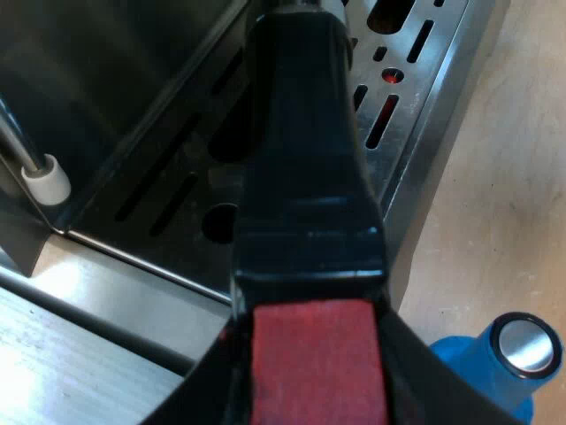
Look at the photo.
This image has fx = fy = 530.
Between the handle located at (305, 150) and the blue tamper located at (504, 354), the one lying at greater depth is the blue tamper.
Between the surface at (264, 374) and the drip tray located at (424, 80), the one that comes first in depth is the surface at (264, 374).
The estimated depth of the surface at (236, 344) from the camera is 96 mm.
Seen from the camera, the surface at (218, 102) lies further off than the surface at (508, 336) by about 74 mm.
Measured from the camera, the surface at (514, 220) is 288 mm away.
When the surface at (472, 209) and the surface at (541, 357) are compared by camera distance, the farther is the surface at (472, 209).
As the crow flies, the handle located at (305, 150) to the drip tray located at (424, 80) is 178 mm.
